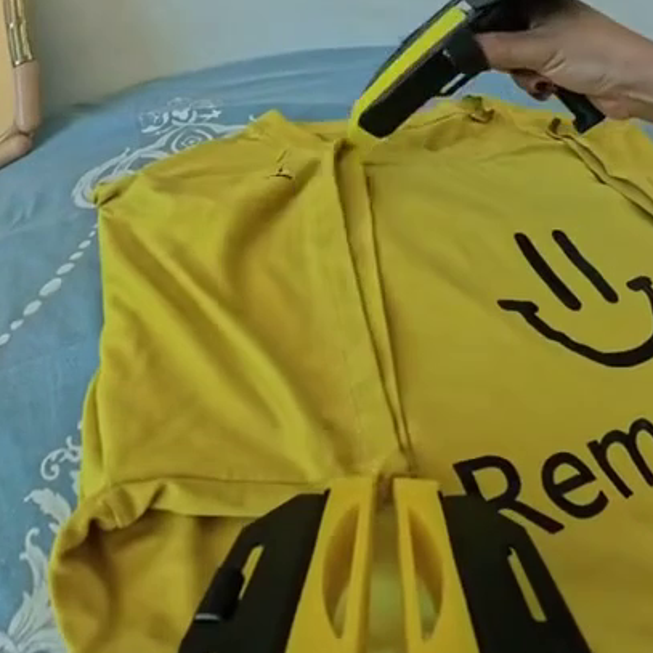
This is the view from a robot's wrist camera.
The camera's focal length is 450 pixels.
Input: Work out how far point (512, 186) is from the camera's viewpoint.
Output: 46.6 centimeters
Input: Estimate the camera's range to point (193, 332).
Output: 30.8 centimeters
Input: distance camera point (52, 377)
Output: 32.2 centimeters
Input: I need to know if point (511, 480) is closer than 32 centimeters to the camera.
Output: Yes
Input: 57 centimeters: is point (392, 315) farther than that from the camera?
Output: No
